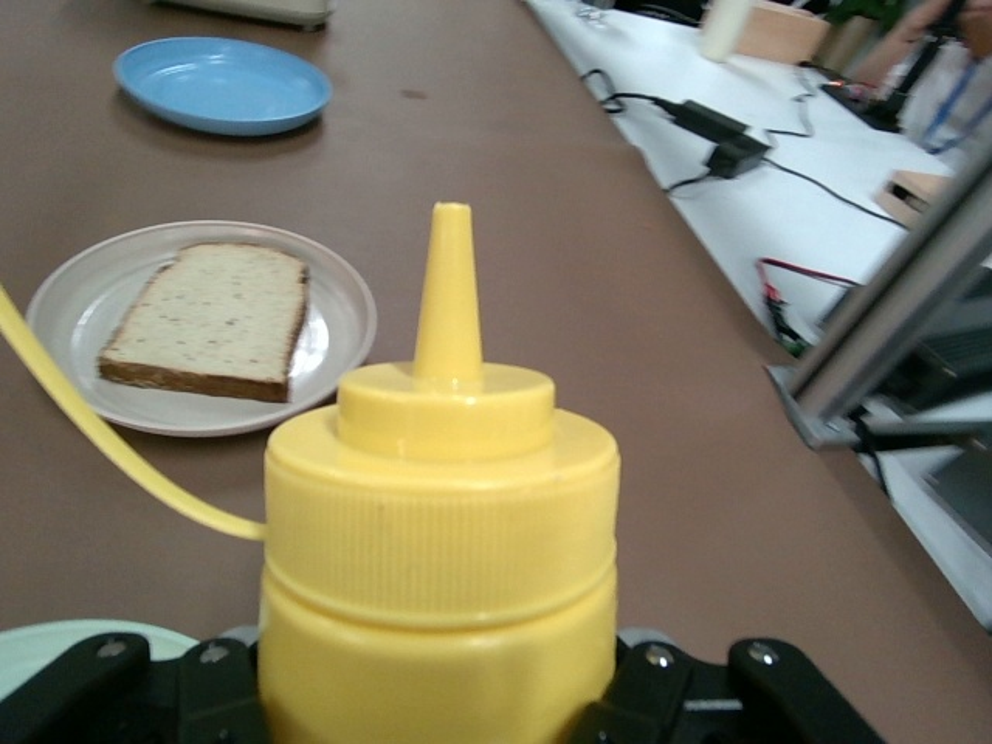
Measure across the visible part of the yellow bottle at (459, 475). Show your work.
Actual size ≈ 5.5 cm
Edges: (266, 472), (618, 479)
Size in the image = √((618 - 266)² + (479 - 472)²) = 352 px
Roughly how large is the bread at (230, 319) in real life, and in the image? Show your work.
Actual size ≈ 10.4 cm
Edges: (131, 307), (301, 328)
Size in the image = √((301 - 131)² + (328 - 307)²) = 171 px
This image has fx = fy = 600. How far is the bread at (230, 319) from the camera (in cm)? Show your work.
Distance from the camera = focal length · actual size / size in the image = 600 · 10.4 / 171 = 36.5 cm
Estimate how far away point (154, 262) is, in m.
0.408
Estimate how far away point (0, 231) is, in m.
0.417
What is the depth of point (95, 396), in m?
0.333
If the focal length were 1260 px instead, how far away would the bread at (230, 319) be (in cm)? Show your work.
Distance from the camera = focal length · actual size / size in the image = 1260 · 10.4 / 171 = 76.6 cm
